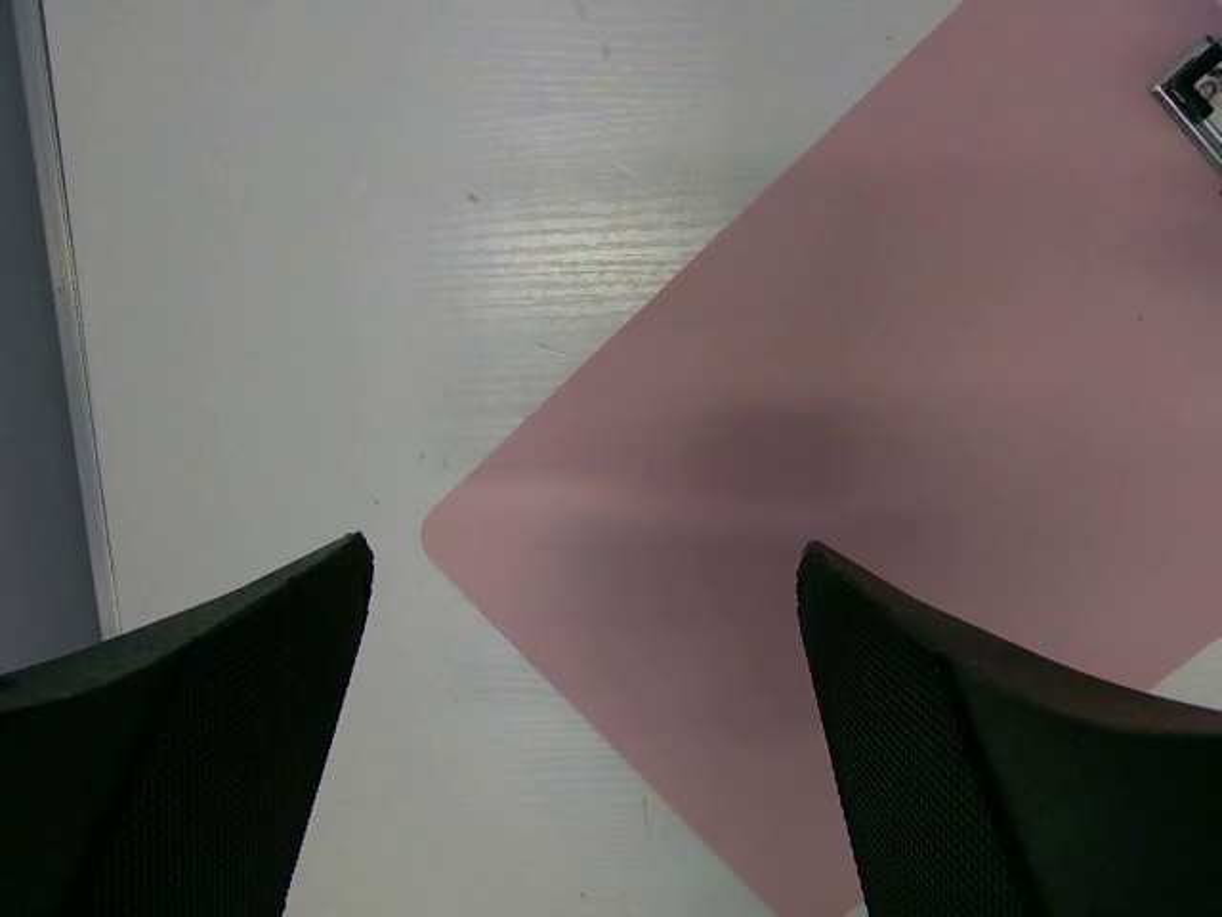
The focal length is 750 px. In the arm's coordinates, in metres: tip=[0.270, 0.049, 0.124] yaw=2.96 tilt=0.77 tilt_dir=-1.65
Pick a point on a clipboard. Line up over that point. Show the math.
Clipboard: pixel (917, 478)
Going straight down, the gripper lands at: (626, 475)
Gap right in the picture ≈ 0.099 m
Gap up in the picture ≈ 0.001 m
Picture right, in the arm's axes = (cos(yaw), sin(yaw)) = (cos(2.96), sin(2.96)) = (-0.984, 0.181)
Picture up, in the arm's axes = (-sin(yaw), cos(yaw)) = (-0.181, -0.984)
Move = gap right * picture right + gap up * picture up = 0.099 * (-0.984, 0.181) + 0.001 * (-0.181, -0.984) = (-0.098, 0.017) m
Target = tip + move = (0.270, 0.049) + (-0.098, 0.017) = (0.172, 0.066) m
Distance to move = sqrt((-0.098)^2 + 0.017^2) = 0.099 m
Lined up to begin with (within 0.02 m)? 0.099 >= 0.02, so no
